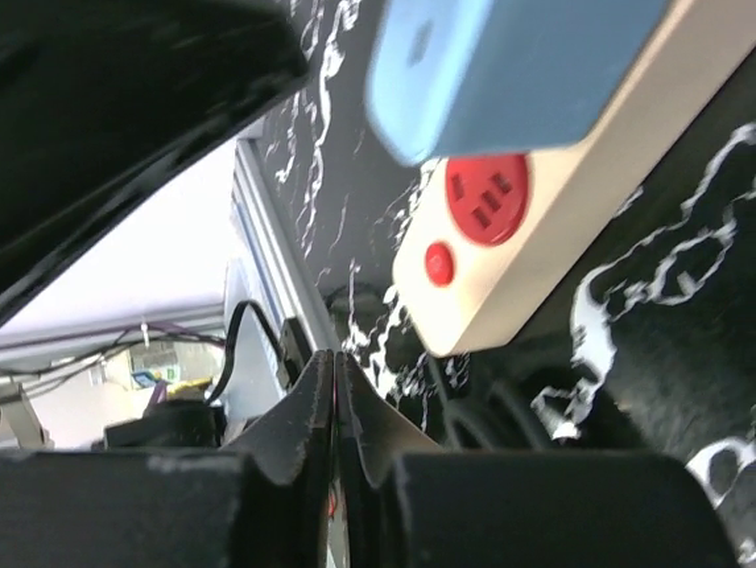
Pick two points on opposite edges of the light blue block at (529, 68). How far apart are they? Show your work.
Physical size ≈ 5.2 cm
Edges: (370, 68), (628, 68)
Size in pixels = 628 - 370 = 258 px
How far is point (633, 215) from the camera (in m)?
0.14
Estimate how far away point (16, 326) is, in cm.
65.3
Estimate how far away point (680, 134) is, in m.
0.12
